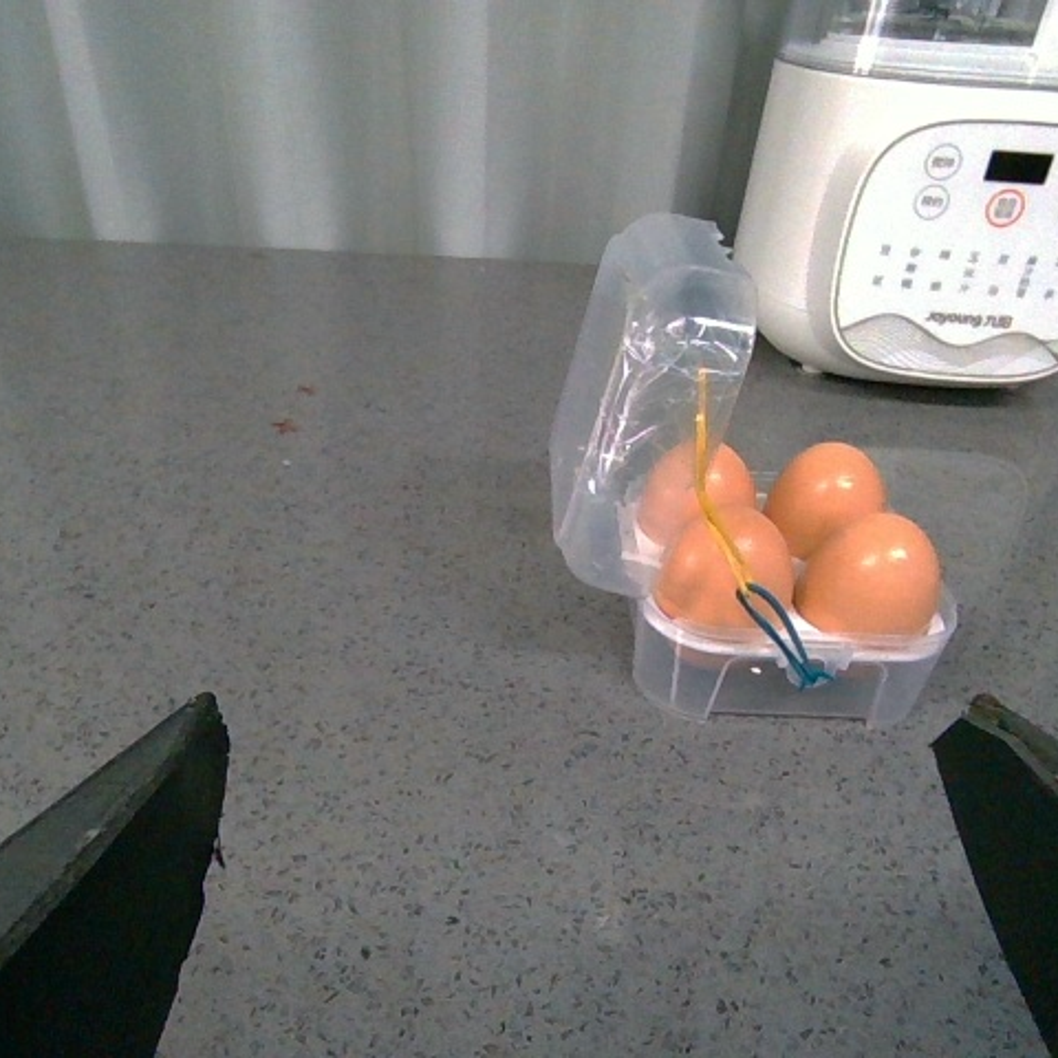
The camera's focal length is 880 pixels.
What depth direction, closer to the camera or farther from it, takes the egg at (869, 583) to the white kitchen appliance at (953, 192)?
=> farther
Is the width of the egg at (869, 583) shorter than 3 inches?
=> yes
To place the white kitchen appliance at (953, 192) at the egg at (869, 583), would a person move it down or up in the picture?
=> down
